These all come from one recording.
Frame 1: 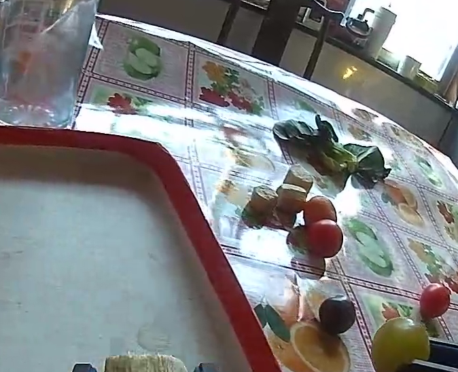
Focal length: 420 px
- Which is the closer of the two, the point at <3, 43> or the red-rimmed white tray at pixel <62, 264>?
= red-rimmed white tray at pixel <62, 264>
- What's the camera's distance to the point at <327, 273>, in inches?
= 13.3
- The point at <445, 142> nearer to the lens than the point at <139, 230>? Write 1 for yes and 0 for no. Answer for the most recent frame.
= 0
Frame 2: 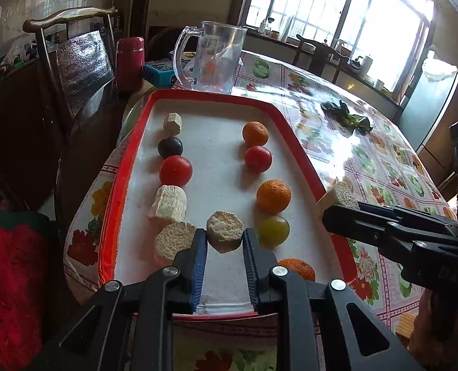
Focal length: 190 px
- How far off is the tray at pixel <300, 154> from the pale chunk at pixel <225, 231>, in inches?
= 6.8
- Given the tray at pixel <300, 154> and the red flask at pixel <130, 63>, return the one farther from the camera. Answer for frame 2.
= red flask
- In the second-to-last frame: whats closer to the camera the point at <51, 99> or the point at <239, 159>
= point at <51, 99>
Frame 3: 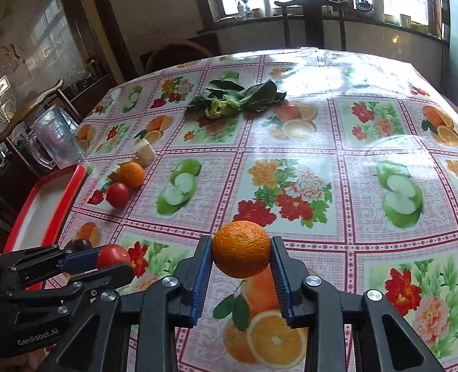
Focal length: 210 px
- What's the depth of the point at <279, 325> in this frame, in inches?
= 5.0
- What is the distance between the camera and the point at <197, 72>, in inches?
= 16.5
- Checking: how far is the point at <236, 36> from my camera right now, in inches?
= 49.4
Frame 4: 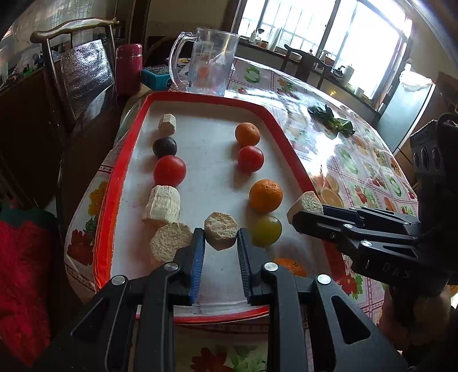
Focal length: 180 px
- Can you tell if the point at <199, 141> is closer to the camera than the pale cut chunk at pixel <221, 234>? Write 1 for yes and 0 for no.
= 0
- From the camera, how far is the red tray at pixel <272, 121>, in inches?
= 10.6
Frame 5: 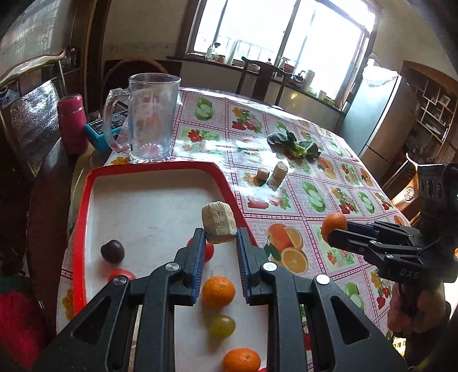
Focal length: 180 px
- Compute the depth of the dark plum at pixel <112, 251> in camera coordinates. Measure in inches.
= 6.1
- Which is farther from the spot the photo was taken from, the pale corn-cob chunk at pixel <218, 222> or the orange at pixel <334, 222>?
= orange
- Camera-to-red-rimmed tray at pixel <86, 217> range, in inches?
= 6.9
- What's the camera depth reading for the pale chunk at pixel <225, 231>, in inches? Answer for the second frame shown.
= 4.5
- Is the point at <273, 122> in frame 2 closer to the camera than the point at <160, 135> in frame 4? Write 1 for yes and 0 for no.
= 0
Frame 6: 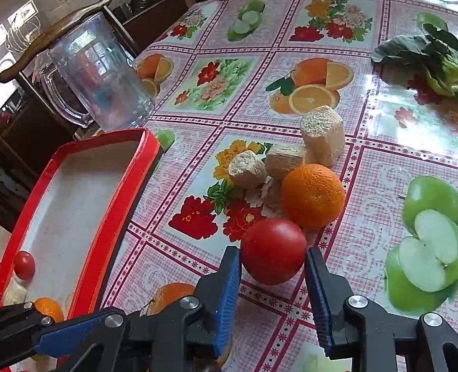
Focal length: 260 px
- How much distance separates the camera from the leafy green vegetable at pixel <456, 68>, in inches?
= 5.0
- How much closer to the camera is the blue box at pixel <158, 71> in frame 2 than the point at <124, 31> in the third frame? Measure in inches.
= 38.8
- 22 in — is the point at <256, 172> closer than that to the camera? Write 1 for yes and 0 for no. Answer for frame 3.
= 1
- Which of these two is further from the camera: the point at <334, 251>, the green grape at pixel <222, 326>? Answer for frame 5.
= point at <334, 251>
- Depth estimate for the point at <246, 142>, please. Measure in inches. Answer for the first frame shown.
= 19.1
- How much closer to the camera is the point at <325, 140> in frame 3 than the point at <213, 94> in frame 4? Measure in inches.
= 2.6
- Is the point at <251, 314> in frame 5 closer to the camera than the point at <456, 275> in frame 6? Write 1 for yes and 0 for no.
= 0
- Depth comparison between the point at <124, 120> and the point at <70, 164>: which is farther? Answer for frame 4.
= point at <124, 120>
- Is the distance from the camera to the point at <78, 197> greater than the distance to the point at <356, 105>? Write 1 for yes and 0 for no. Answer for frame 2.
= 0
